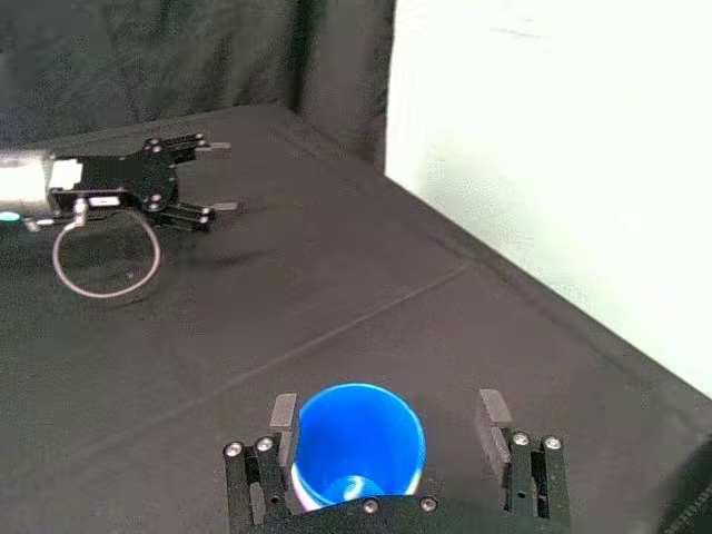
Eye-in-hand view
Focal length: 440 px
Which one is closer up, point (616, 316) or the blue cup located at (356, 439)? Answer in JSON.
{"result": "blue cup located at (356, 439)"}
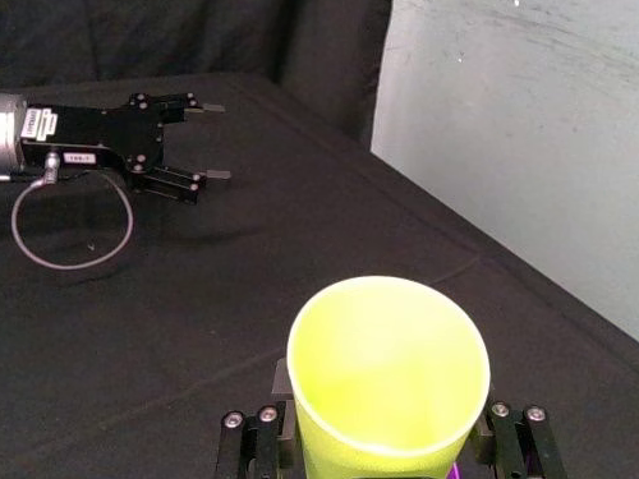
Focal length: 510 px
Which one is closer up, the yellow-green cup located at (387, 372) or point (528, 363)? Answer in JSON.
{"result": "yellow-green cup located at (387, 372)"}
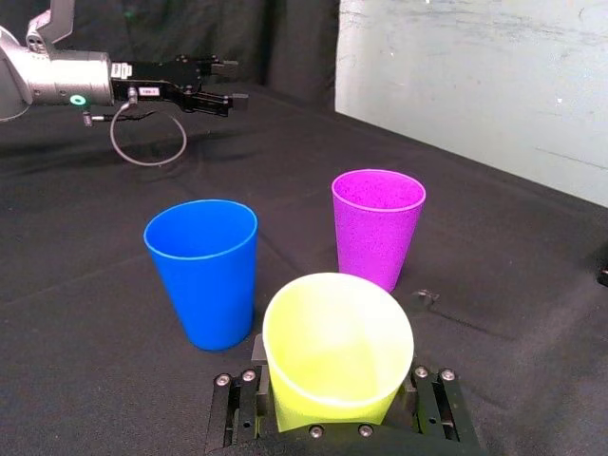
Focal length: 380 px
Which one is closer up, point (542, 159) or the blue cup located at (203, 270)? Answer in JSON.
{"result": "blue cup located at (203, 270)"}
